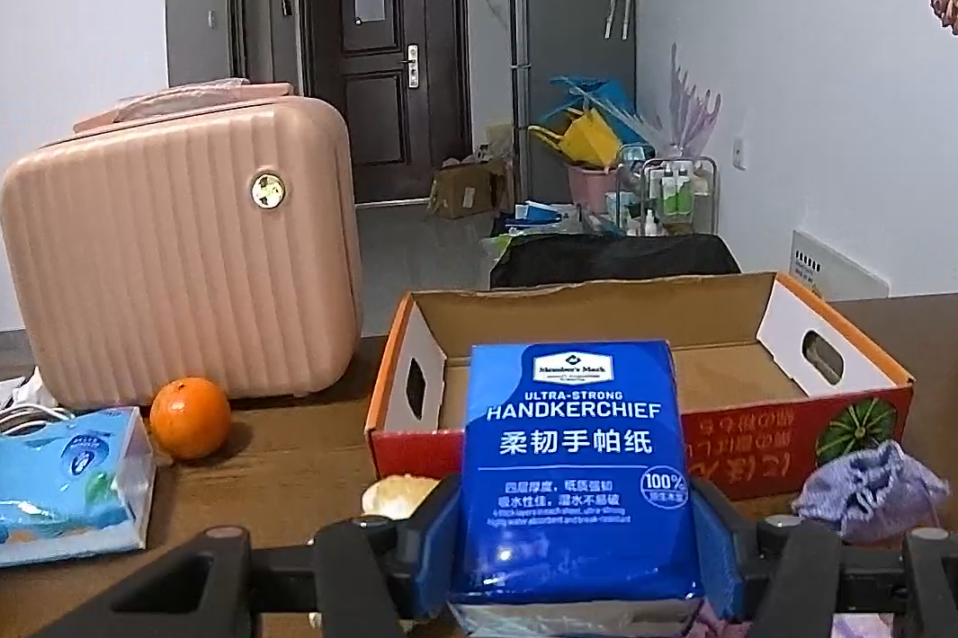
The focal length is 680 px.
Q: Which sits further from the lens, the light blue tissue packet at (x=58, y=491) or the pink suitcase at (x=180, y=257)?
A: the pink suitcase
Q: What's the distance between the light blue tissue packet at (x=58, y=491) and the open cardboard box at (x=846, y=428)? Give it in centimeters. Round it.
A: ~49 cm
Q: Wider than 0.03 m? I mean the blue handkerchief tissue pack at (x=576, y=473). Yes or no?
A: yes
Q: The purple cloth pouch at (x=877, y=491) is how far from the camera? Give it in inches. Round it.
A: ~10 in
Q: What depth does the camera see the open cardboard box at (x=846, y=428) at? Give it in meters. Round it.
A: ~0.39 m
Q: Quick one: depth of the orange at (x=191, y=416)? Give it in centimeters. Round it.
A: ~42 cm
